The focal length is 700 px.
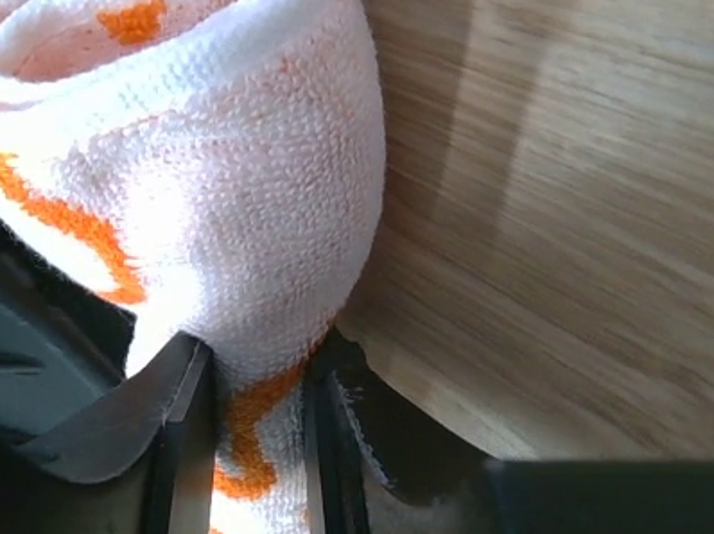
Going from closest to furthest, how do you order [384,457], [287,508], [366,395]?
[384,457] → [366,395] → [287,508]

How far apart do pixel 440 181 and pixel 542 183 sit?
19 millimetres

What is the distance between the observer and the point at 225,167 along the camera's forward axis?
10.1 cm

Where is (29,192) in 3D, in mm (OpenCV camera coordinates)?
(-51, -12, 104)

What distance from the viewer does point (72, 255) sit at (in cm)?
11.4

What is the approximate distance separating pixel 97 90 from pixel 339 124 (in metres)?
0.04

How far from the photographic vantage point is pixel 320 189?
10.9cm

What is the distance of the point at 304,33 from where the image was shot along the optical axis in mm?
98

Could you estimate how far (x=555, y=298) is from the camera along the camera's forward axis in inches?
4.35

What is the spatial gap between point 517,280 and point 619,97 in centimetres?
3.3

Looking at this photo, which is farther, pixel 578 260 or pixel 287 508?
pixel 287 508

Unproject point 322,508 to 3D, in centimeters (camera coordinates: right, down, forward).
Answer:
(-0.5, 3.4, 10.1)

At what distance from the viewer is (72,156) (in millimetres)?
98

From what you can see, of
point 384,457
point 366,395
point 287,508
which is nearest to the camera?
point 384,457

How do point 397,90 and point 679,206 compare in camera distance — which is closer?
point 679,206

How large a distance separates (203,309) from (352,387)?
30 mm

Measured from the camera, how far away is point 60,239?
11.1 cm

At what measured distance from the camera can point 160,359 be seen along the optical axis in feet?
0.37

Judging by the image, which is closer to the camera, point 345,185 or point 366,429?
point 366,429

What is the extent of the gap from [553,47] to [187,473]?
72 mm

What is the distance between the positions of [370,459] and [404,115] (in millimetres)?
63

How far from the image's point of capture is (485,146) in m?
0.11

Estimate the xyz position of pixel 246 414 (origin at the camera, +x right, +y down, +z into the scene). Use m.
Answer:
(-0.021, 0.028, 0.133)
